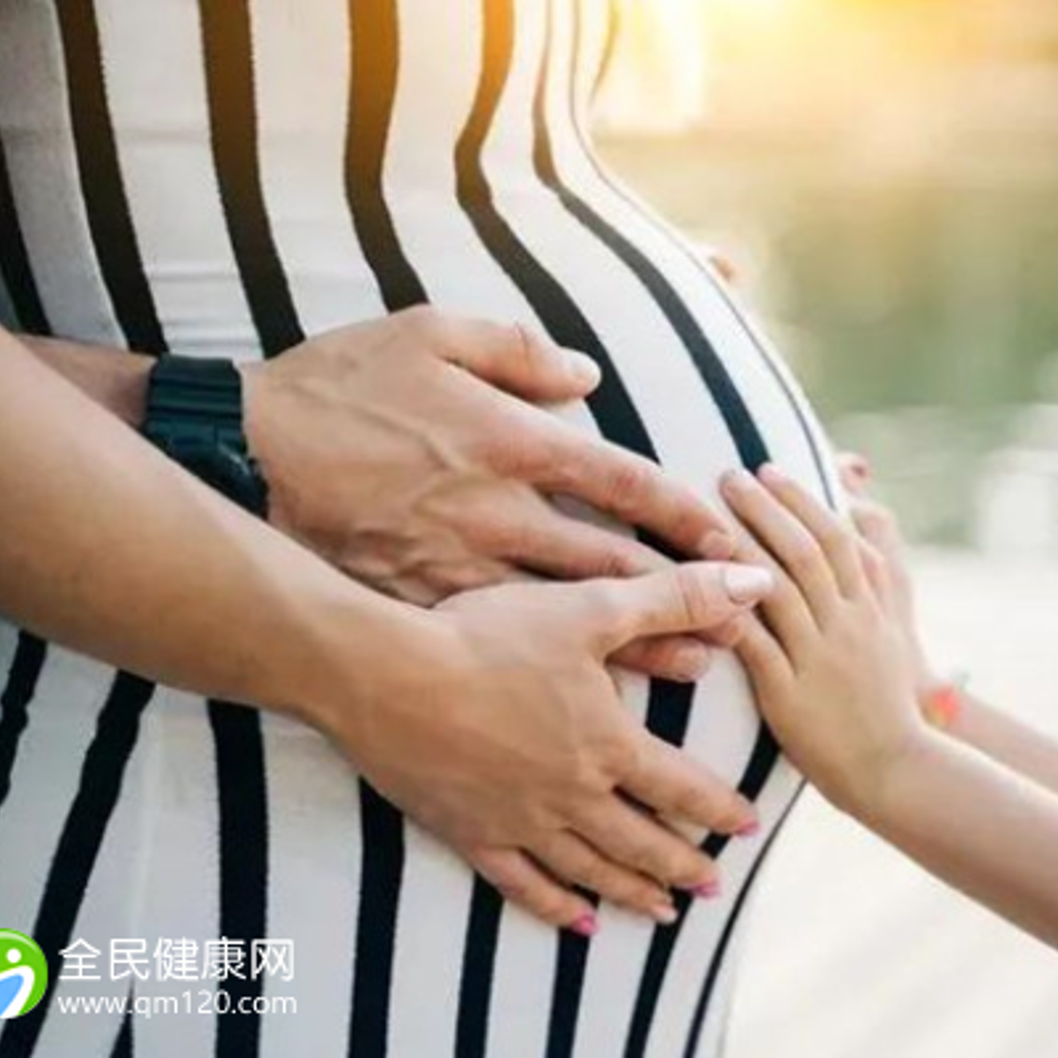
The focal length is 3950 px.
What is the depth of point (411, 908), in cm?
137.1
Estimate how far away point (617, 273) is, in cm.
147.9
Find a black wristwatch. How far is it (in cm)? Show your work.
Location: (204, 427)
Edge pixels: (165, 358), (260, 517)
Size in pixels = sqrt((260 - 165)**2 + (517 - 358)**2) = 185 px
Actual size ~ 6.3 cm
Distance from the camera = focal length * actual size / size in pixels = 3950 * 6.3 / 185 = 134.5 cm
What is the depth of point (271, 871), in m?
1.355
